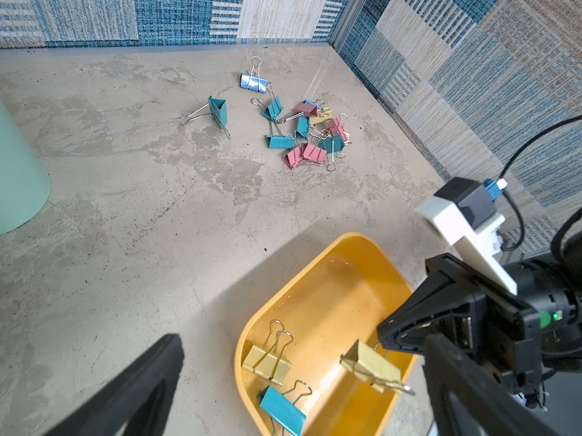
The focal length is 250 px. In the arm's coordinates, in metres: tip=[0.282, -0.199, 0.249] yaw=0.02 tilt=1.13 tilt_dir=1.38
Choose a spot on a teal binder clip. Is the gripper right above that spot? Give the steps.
Teal binder clip: at (275, 405)
Going straight down, the gripper lands at: (219, 377)
Error right in the image ≈ 0.060 m
Error up in the image ≈ -0.023 m
Image right, in the arm's axes = (cos(yaw), sin(yaw)) = (cos(0.02), sin(0.02)) = (1.000, 0.020)
Image up, in the arm's axes = (-sin(yaw), cos(yaw)) = (-0.020, 1.000)
Move = error right · image right + error up · image up = 0.060 · (1.000, 0.020) + (-0.023) · (-0.020, 1.000) = (0.060, -0.022) m
New position = tip + move = (0.282, -0.199) + (0.060, -0.022) = (0.342, -0.221) m
Distance to move = √(0.060² + (-0.022)²) = 0.064 m
Lined up (within 0.02 m)? 0.064 ≥ 0.02, so no
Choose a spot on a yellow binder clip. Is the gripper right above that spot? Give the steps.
Yellow binder clip: at (270, 366)
Going straight down, the gripper lands at: (219, 377)
Error right in the image ≈ 0.053 m
Error up in the image ≈ 0.010 m
Image right, in the arm's axes = (cos(yaw), sin(yaw)) = (cos(0.02), sin(0.02)) = (1.000, 0.020)
Image up, in the arm's axes = (-sin(yaw), cos(yaw)) = (-0.020, 1.000)
Move = error right · image right + error up · image up = 0.053 · (1.000, 0.020) + 0.010 · (-0.020, 1.000) = (0.053, 0.011) m
New position = tip + move = (0.282, -0.199) + (0.053, 0.011) = (0.335, -0.188) m
Distance to move = √(0.053² + 0.011²) = 0.054 m
Lined up (within 0.02 m)? 0.054 ≥ 0.02, so no
